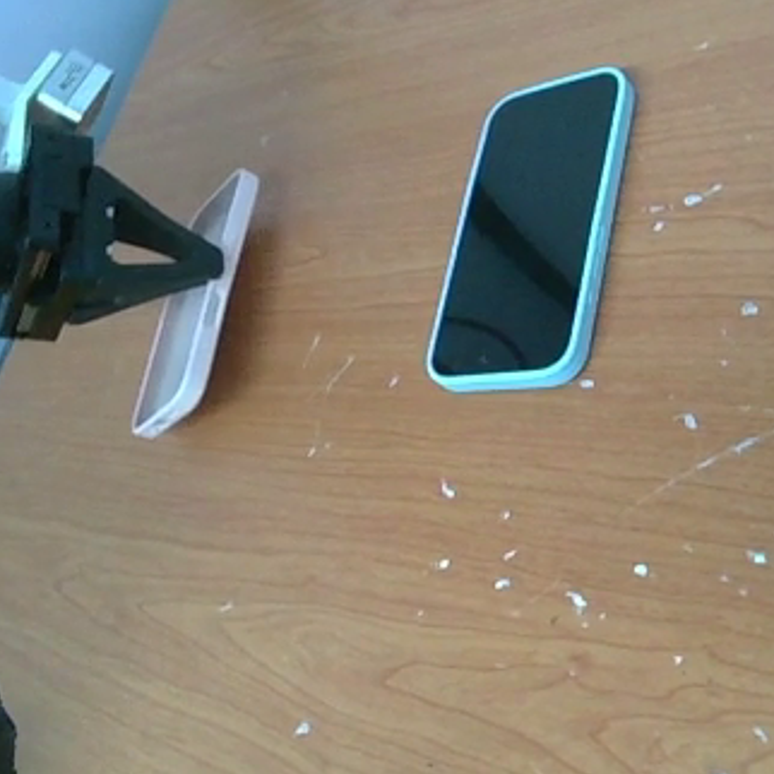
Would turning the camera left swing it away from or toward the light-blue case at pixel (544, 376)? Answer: away from
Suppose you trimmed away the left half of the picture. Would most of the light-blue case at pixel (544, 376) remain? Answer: yes
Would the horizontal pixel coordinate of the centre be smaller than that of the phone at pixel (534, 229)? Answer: yes
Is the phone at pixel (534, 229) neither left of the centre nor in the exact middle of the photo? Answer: yes
